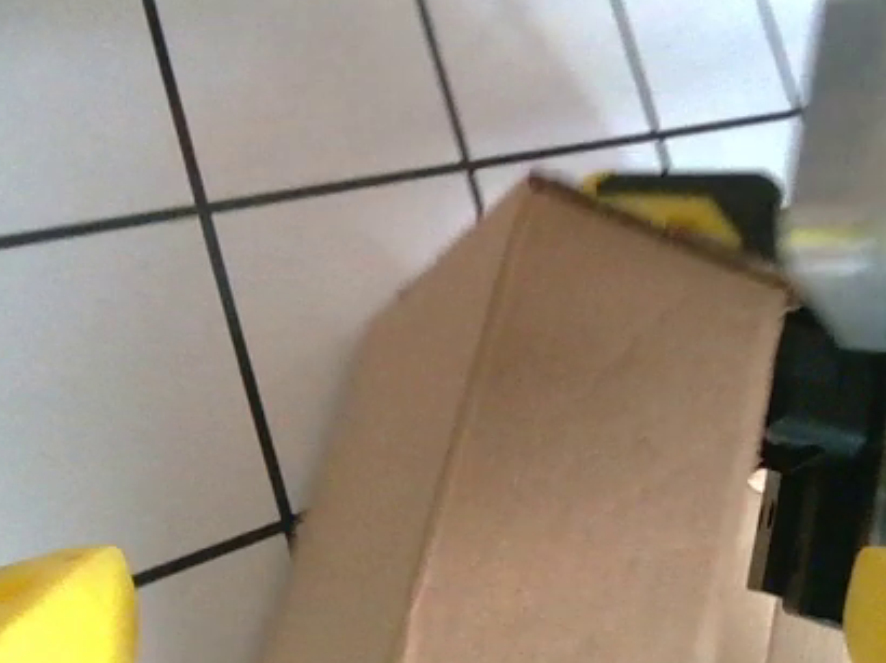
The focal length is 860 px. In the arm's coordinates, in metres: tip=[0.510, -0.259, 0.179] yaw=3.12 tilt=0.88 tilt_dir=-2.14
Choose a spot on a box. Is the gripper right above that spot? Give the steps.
Box: pixel (519, 612)
Spot straight below the gripper: (148, 533)
Offset right in the image ≈ 0.024 m
Offset up in the image ≈ -0.006 m
Image right, in the arm's axes = (cos(yaw), sin(yaw)) = (cos(3.12), sin(3.12)) = (-1.000, 0.022)
Image up, in the arm's axes = (-sin(yaw), cos(yaw)) = (-0.022, -1.000)
Move = offset right × image right + offset up × image up = 0.024 × (-1.000, 0.022) + (-0.006) × (-0.022, -1.000) = (-0.024, 0.007) m
Goal = tip + move = (0.510, -0.259) + (-0.024, 0.007) = (0.486, -0.252) m
Length of the move = √((-0.024)² + 0.007²) = 0.025 m
Lined up (within 0.02 m)? 0.025 ≥ 0.02, so no
